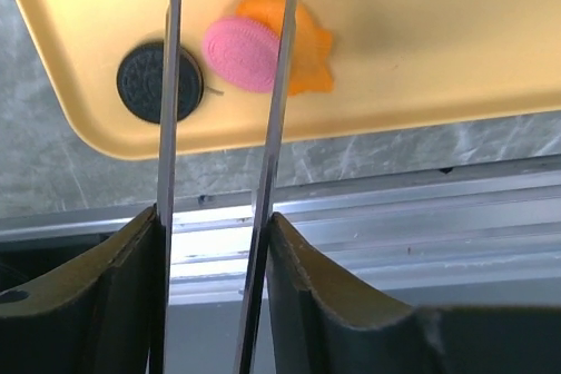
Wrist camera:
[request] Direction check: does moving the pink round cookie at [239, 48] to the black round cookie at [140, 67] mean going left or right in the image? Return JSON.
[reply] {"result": "left"}
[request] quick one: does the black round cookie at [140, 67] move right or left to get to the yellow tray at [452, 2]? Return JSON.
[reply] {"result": "right"}
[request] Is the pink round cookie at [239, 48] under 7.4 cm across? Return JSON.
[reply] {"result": true}
